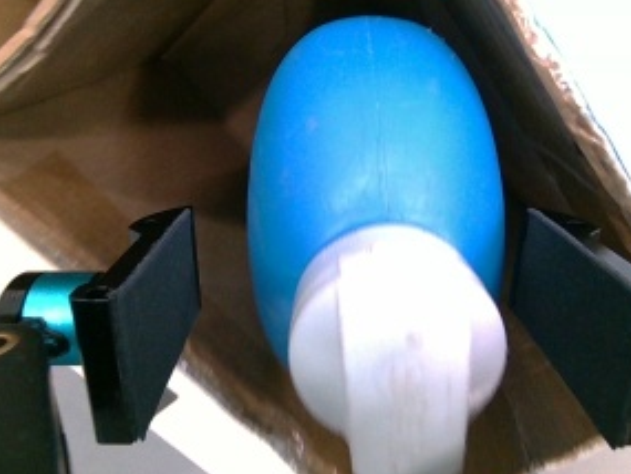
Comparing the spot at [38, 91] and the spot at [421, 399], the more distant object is the spot at [38, 91].
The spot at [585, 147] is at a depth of 9 centimetres.
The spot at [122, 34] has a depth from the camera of 15 centimetres.
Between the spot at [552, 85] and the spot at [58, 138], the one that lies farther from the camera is the spot at [58, 138].
